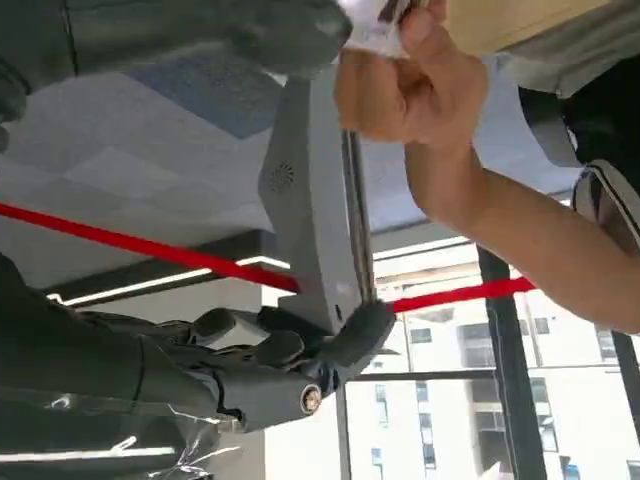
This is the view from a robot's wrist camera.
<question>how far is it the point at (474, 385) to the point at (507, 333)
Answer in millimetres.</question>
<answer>It comes to 491 millimetres.</answer>
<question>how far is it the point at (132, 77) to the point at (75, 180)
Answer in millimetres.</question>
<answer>It comes to 1146 millimetres.</answer>
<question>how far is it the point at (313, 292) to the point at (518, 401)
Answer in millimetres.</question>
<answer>It comes to 2328 millimetres.</answer>
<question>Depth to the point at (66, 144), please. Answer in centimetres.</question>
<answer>Roughly 212.5 centimetres.</answer>
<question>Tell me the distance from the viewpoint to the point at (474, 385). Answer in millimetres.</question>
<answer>The point at (474, 385) sits about 3195 millimetres away.</answer>
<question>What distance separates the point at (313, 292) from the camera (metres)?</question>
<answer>It's roughly 1.136 metres from the lens.</answer>
